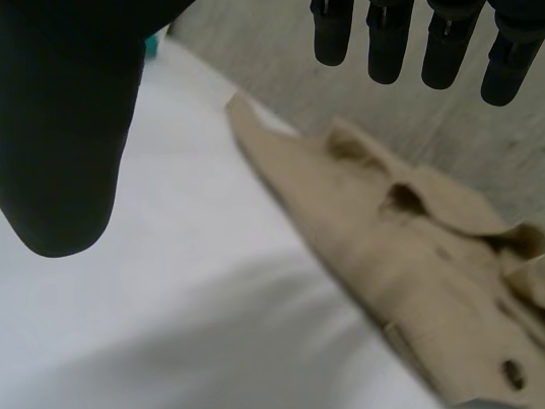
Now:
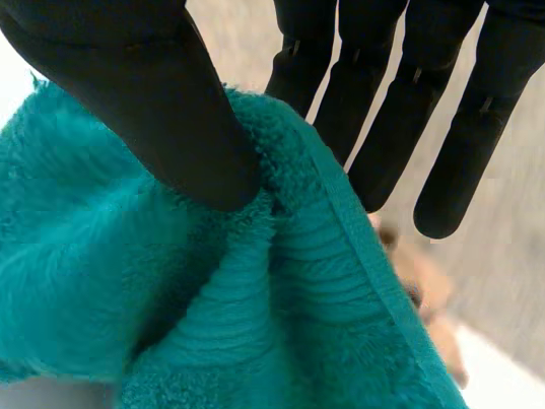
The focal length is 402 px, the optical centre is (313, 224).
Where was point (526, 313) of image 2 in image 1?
out of view
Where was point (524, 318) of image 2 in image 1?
out of view
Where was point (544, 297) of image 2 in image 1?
out of view
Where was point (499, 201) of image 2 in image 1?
out of view
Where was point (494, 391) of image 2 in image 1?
out of view
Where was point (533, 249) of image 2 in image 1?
out of view
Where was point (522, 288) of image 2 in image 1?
out of view
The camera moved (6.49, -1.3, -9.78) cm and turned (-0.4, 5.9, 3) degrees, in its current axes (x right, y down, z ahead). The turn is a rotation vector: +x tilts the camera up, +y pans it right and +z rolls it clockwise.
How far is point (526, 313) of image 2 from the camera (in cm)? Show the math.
Same point in image 1: out of view, so can't triangulate
Depth ~ 54.7 cm
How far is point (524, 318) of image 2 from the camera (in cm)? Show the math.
Same point in image 1: out of view, so can't triangulate
Depth ~ 54.9 cm
